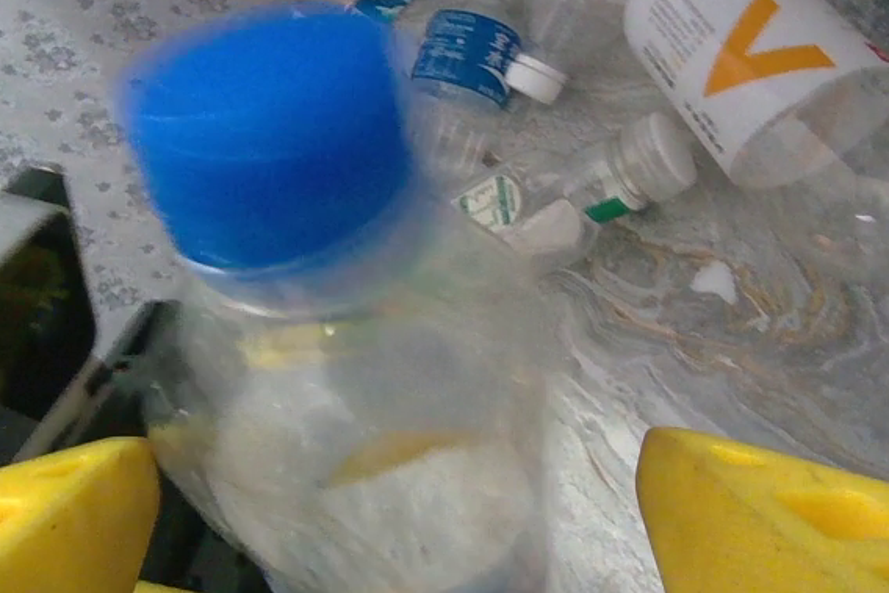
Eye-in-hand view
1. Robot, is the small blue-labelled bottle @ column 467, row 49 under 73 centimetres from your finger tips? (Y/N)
Y
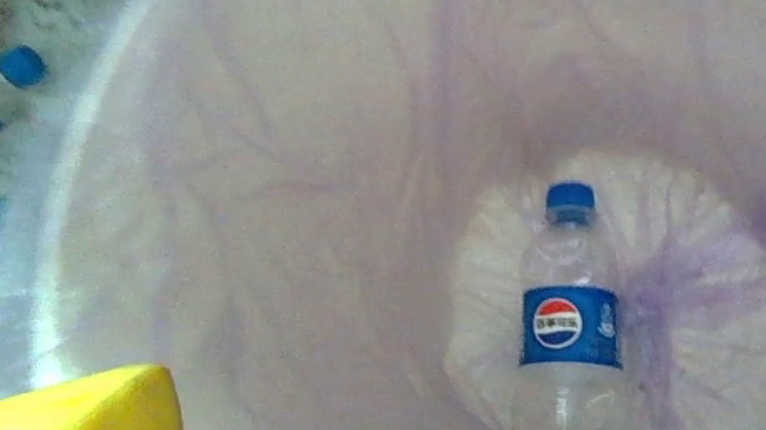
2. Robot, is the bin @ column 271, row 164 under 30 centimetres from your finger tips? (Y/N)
Y
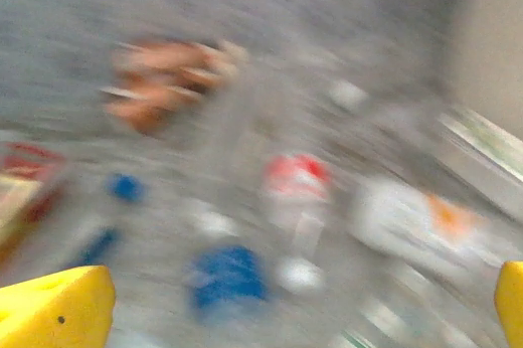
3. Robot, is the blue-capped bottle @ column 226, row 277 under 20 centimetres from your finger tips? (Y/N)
N
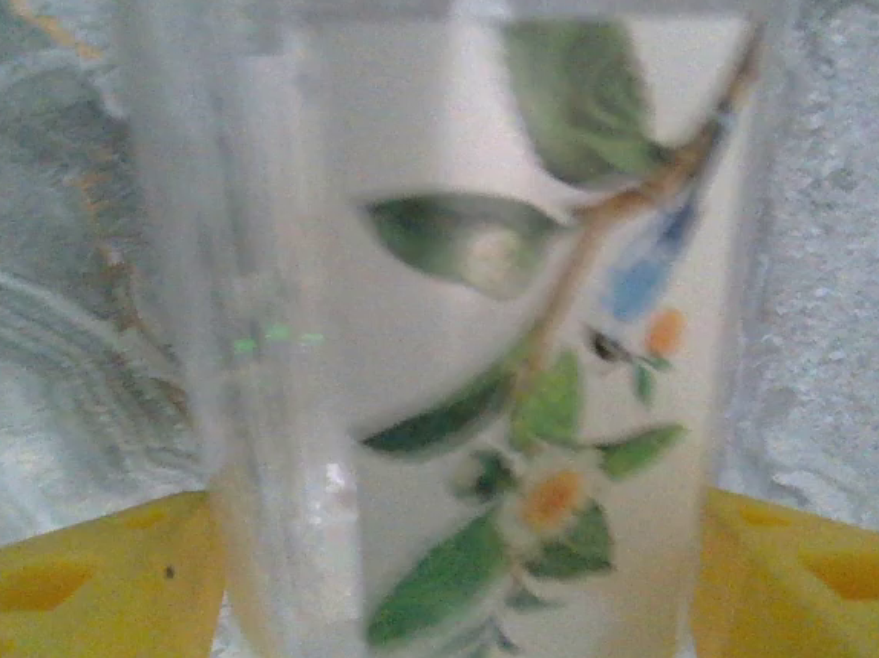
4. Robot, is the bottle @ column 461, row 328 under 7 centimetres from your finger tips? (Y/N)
Y
